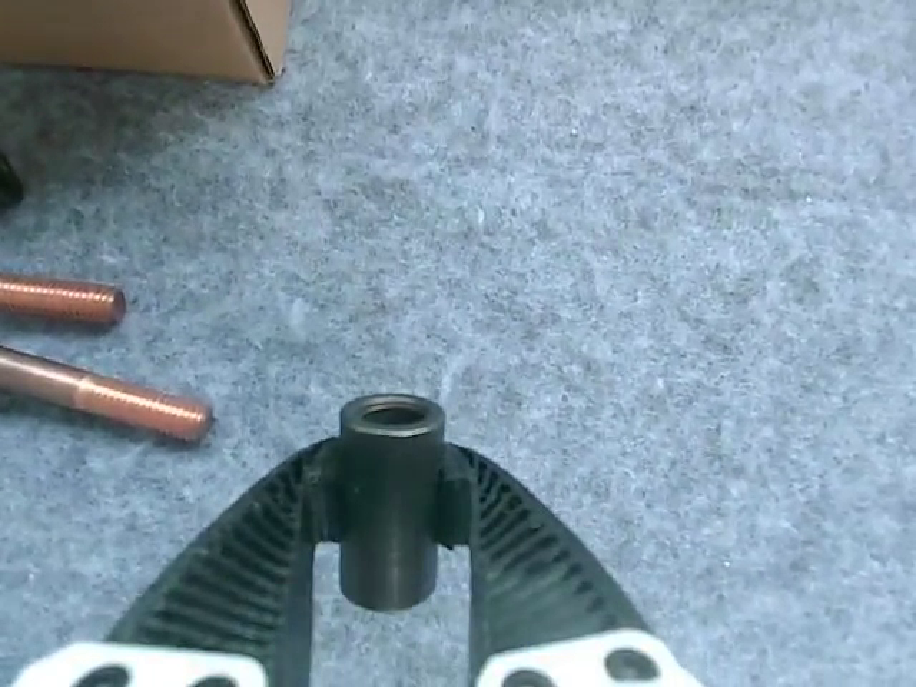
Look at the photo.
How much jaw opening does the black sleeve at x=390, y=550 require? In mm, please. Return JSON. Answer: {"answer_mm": 19}
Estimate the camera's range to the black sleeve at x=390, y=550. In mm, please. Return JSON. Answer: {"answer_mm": 118}
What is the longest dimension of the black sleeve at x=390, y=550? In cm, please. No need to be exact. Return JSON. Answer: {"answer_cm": 4}
